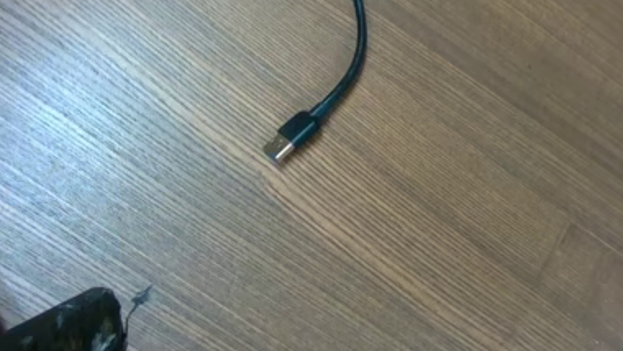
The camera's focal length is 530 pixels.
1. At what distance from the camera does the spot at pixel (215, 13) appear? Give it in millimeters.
308 mm.
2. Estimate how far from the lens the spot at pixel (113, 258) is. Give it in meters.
0.270 m.
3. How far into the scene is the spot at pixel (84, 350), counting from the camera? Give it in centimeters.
9.1 cm.
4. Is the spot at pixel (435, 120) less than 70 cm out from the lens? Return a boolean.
True
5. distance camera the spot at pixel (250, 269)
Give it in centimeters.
27.8 cm.
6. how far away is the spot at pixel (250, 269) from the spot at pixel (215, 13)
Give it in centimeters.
14.5 cm.
